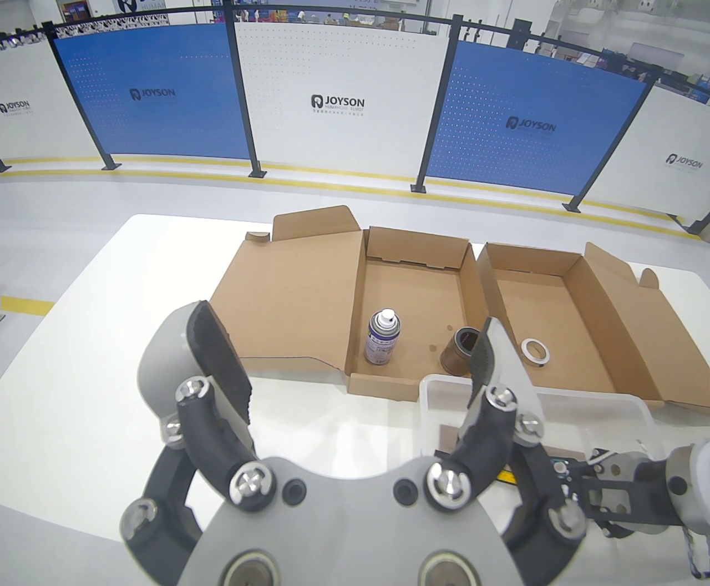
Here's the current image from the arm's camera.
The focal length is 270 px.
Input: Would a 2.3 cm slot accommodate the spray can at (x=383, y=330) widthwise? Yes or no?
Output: no
